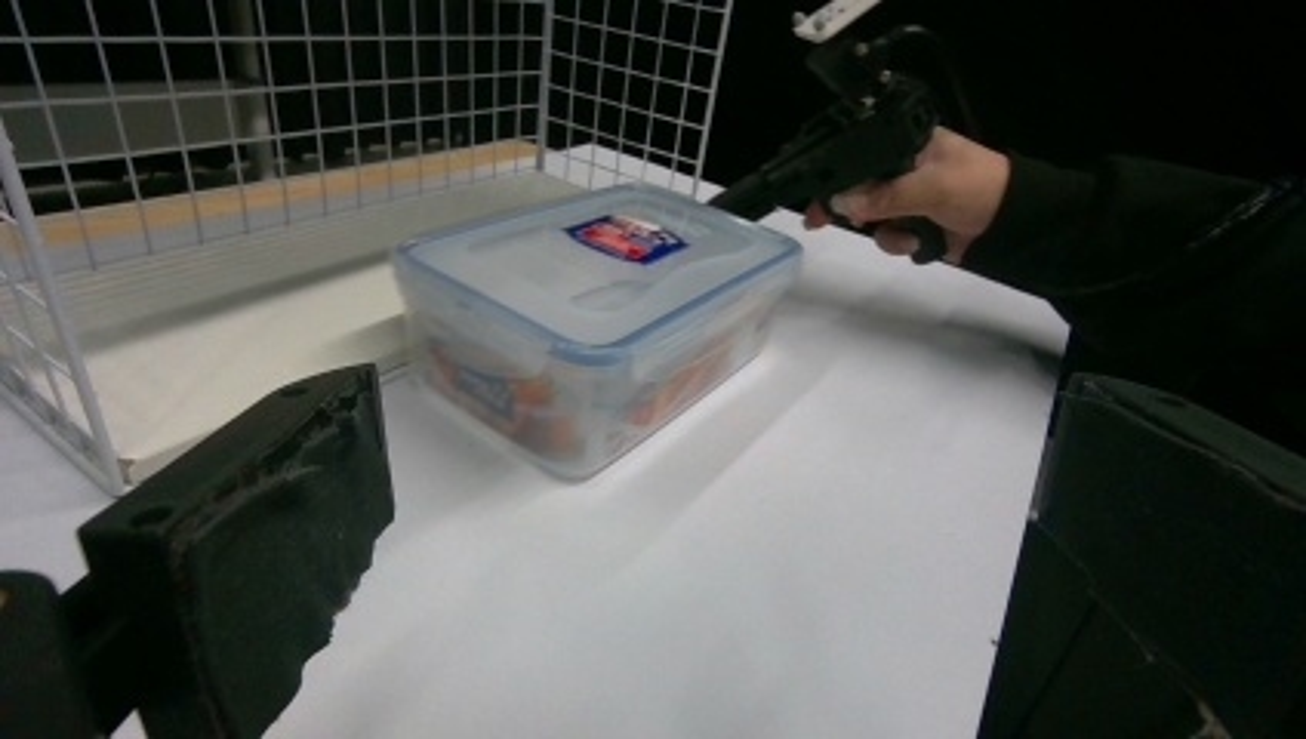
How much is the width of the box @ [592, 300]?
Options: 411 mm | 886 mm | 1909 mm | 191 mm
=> 191 mm
